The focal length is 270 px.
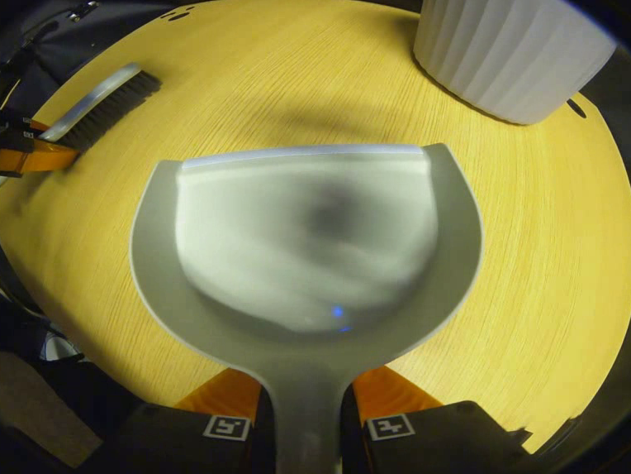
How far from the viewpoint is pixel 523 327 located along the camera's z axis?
0.161m

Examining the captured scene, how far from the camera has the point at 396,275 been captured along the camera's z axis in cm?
15.9

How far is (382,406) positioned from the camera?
82 mm

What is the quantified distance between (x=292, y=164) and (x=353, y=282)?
0.315 feet

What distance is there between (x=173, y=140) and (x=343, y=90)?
178mm

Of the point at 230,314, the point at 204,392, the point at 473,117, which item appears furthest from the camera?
the point at 473,117

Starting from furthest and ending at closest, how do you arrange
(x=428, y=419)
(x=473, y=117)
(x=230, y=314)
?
(x=473, y=117) → (x=230, y=314) → (x=428, y=419)

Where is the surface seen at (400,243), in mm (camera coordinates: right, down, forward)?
(55, 5, 164)

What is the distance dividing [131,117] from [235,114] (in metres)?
0.152

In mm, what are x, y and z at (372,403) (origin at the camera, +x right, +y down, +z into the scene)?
(24, 76, 86)

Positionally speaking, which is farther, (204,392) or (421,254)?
(421,254)

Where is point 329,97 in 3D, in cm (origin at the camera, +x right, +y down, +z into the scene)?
(1.4, -15.3, 22.4)

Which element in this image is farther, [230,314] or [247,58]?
[247,58]

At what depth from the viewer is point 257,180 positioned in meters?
0.173

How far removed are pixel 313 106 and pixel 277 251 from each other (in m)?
0.160

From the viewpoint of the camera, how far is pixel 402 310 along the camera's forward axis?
0.146m

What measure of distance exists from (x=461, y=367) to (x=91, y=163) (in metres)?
0.441

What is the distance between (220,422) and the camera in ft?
0.213

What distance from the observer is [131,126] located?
0.231 m

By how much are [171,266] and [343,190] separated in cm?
12.7

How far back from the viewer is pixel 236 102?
0.228 metres

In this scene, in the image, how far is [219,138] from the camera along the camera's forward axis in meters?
0.218
